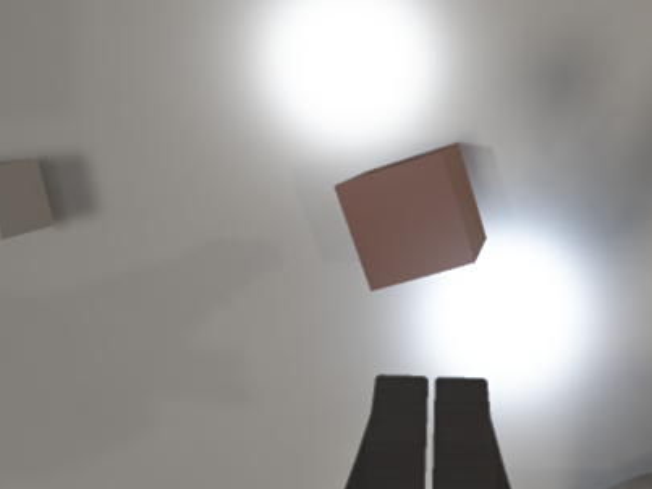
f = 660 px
Align with the spot at pixel x=246, y=431: left or right? Left
Distance from the end of the fingers to the cube located at x=413, y=217, please. 7.0 centimeters
4.6 centimeters forward along the gripper axis — would that still leave it short of the spot at pixel x=246, y=431? Reply YES or NO. YES
